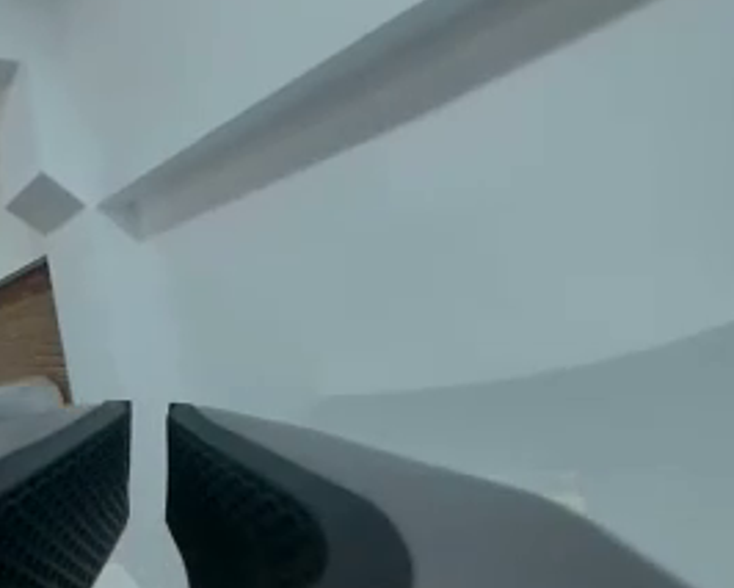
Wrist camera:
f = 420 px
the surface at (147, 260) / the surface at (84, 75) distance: 73.3 centimetres
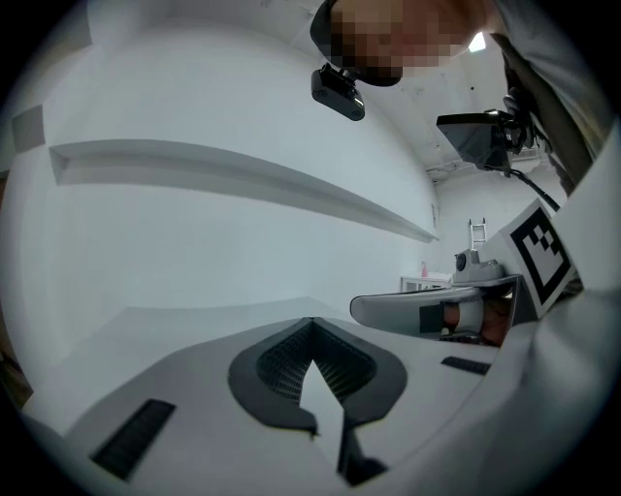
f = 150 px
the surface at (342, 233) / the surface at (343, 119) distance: 101.9 centimetres
